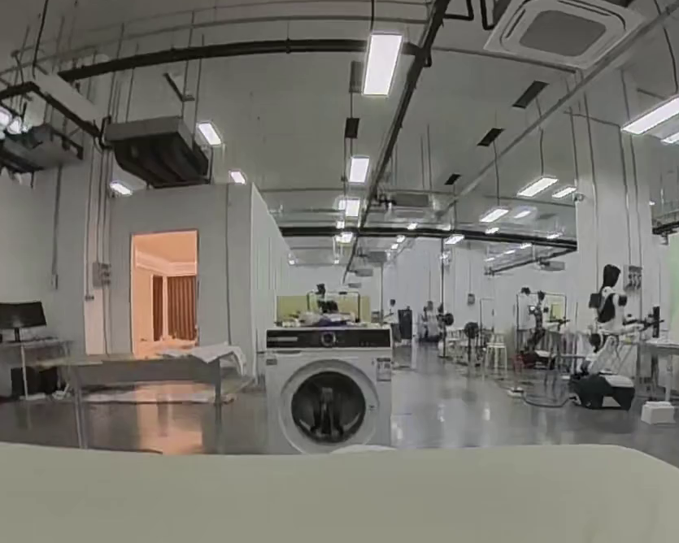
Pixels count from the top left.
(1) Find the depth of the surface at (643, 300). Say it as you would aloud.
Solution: six hundred thirty-nine centimetres
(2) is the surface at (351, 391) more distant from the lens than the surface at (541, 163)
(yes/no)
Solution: no
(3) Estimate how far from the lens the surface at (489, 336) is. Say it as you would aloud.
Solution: seven hundred eighty-one centimetres
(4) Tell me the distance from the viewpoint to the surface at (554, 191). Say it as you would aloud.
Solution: eight hundred thirty-two centimetres
